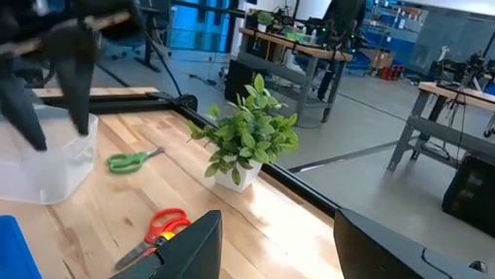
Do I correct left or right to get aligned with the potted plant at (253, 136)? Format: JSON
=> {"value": "left"}
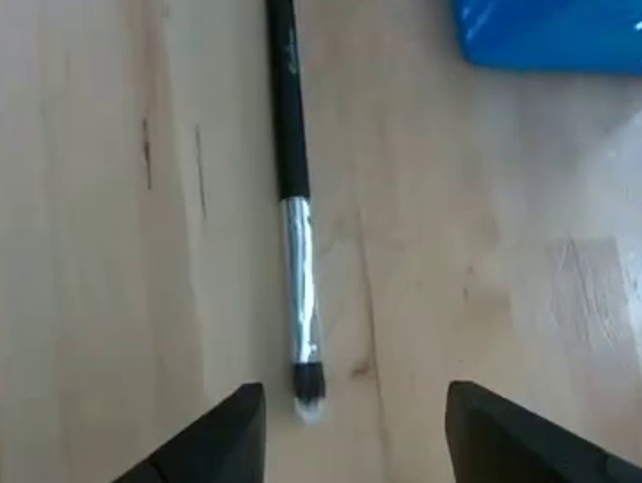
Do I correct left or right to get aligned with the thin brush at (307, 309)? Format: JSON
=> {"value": "left"}
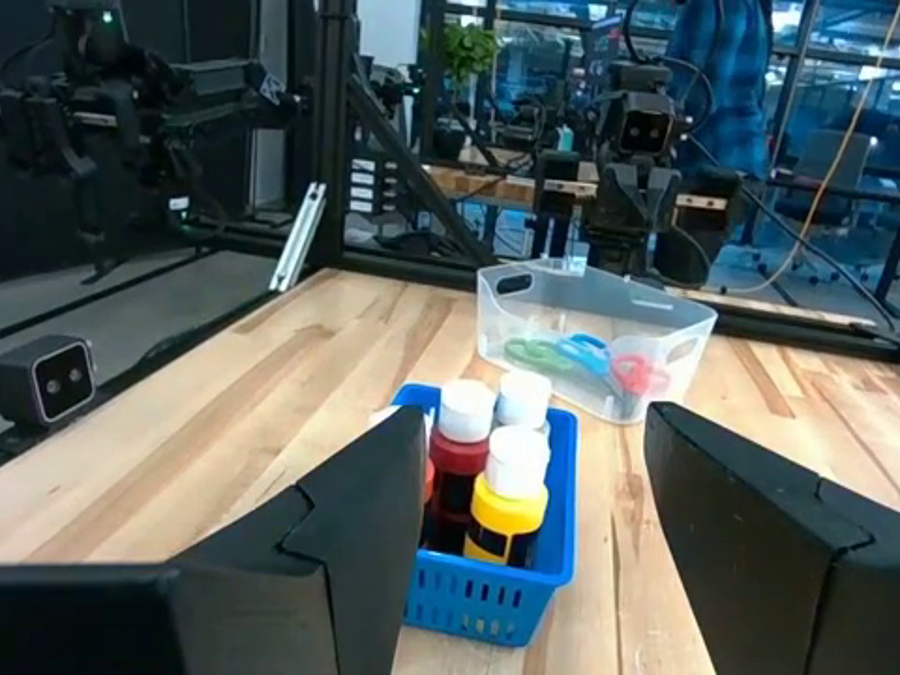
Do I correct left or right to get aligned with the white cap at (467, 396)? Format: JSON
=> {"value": "left"}
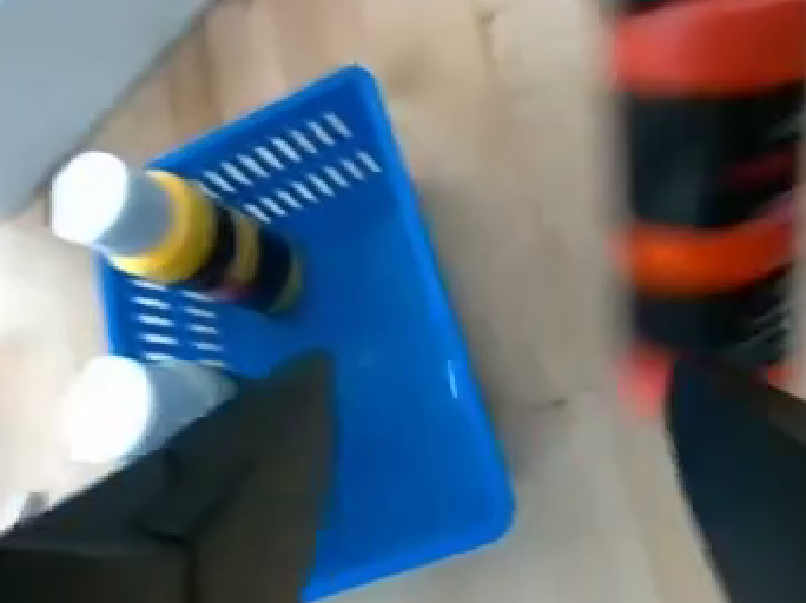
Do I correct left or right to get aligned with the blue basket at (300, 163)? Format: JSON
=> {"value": "left"}
